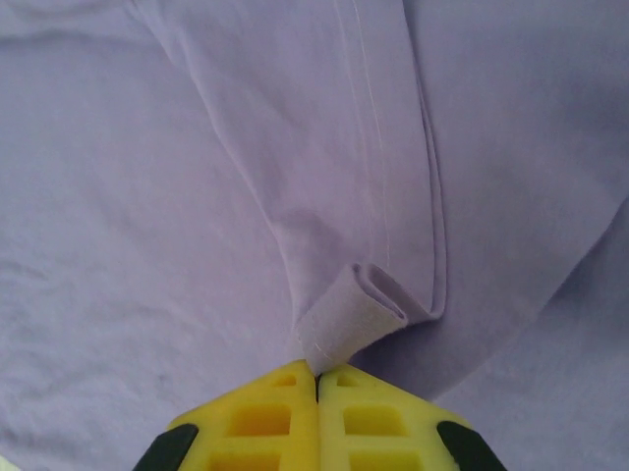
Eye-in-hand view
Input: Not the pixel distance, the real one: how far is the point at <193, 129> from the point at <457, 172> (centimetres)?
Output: 12.1 cm
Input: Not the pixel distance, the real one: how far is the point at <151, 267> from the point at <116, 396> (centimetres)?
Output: 8.5 cm
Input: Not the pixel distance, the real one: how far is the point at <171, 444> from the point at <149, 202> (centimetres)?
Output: 16.1 cm
